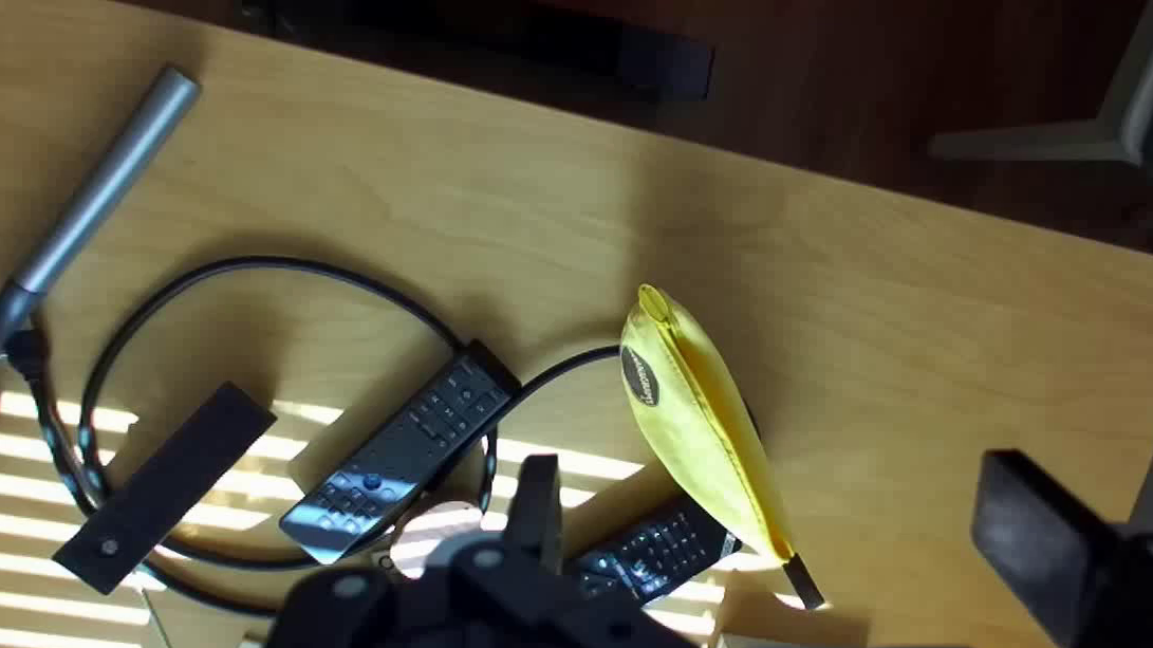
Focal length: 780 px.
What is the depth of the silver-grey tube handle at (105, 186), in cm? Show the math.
Real size ≈ 15.7 cm
Edge pixels: (29, 291), (185, 76)
Apparent size = √((185 − 29)² + (291 − 76)²) = 266 px
Depth = focal length × real size ÷ apparent size = 780 × 15.7 ÷ 266 = 46.0 cm
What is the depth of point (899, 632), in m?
0.64
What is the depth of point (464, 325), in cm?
52.5
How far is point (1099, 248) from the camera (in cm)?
57.6
